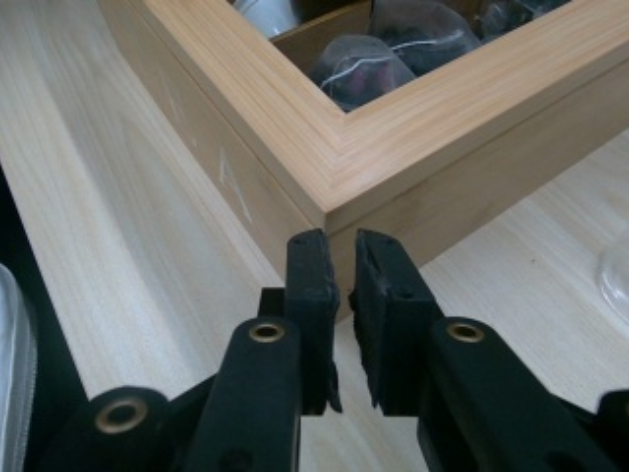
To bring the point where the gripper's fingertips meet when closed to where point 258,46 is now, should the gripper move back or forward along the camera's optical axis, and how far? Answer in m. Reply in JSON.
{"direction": "forward", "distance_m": 0.019}

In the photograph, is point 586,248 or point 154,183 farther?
point 154,183

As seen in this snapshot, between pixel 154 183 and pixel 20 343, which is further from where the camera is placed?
pixel 20 343

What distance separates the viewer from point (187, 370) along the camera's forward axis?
0.17 m

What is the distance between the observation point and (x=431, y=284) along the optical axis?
185 millimetres

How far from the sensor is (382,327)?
77mm

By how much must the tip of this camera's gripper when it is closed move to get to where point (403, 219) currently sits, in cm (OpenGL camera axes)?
(2.1, 1.1, -1.5)

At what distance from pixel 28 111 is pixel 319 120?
21.6cm

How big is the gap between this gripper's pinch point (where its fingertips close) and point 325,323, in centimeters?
3.9

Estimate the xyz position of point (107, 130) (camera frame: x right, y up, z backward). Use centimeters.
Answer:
(-11.6, 5.9, -23.5)

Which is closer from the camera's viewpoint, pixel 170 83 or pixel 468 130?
pixel 468 130

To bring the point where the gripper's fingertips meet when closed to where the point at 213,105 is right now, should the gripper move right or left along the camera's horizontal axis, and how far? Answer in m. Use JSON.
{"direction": "left", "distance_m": 0.038}

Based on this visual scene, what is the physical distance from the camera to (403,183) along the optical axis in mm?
113

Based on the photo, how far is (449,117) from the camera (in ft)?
0.38

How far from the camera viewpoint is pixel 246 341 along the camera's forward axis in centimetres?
6.8

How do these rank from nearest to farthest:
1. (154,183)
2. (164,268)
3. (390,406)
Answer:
(390,406) → (164,268) → (154,183)

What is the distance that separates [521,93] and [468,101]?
1.6cm

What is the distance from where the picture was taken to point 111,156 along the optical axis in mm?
225

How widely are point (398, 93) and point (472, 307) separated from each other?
10.1cm

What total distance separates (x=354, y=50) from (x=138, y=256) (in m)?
0.13

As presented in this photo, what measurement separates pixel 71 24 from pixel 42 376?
0.761ft

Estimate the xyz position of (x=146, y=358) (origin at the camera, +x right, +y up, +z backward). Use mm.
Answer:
(-67, -49, -169)

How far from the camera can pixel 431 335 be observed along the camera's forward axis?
71 mm

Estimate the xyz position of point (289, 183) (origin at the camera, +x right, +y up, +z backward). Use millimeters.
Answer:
(-6, 14, -111)

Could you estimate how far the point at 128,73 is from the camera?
25.9cm

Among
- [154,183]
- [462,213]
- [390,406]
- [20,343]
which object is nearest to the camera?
[390,406]
